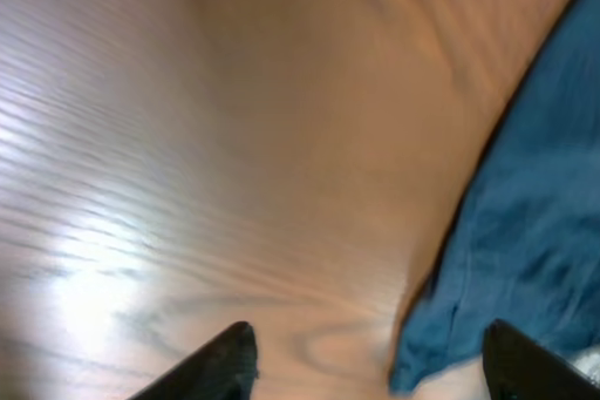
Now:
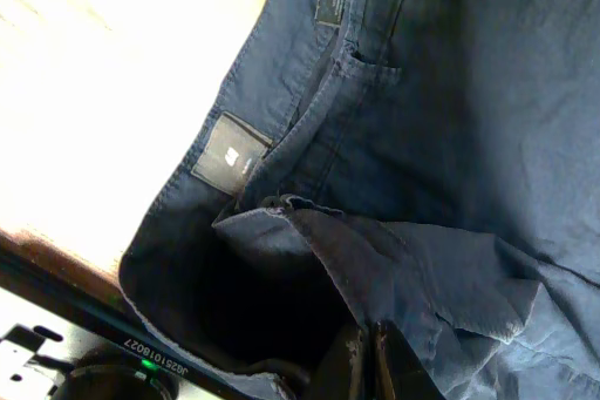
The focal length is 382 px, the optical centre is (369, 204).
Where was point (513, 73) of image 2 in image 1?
[230, 149]
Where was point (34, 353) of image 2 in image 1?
out of view
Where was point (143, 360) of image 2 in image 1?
out of view
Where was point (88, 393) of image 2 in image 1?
moved
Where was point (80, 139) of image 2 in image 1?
out of view
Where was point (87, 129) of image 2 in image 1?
out of view
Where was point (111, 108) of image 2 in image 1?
out of view
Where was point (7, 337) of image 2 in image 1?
out of view
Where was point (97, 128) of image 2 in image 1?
out of view
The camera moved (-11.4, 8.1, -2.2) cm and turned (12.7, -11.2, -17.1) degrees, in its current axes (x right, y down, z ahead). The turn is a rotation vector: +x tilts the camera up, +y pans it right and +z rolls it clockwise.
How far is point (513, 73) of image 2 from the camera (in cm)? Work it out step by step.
Same point in image 1: (230, 149)
Lens distortion: small
With the camera's turn undone = (230, 149) rotated by (-12.7, 11.2, 17.1) degrees = (319, 208)
Disparity in x = 319 − 513 = -194 px
Pixels from centre = 319 − 369 = -50 px
Depth = (focal length × move right − pixels from centre × move ahead) ÷ disparity = (382 × (-11.4) − (-50) × (-2.2)) ÷ (-194) = (-4354.8 − 110) ÷ (-194) = -4464.8 ÷ (-194) = 23.0 cm
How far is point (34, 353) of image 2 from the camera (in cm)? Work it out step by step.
Same point in image 1: out of view, so can't triangulate
Estimated depth ≈ 21.2 cm
